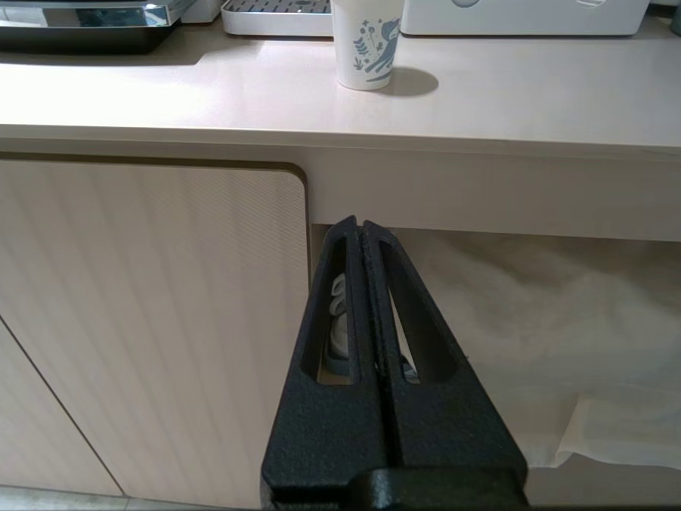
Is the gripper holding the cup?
No, the gripper's fingers are closed and the cup is standing on the counter.
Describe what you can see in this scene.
A black two-fingered gripper points toward a pale counter with a patterned white cup standing on it. Parts of some appliances or trays show along the back of the counter. Below are pale cabinet panels on the left and an opening with a light, wrinkled sheet on the right.
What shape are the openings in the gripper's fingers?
Long, narrow and tapered
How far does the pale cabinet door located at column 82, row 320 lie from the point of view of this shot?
approx. 60.6 centimetres
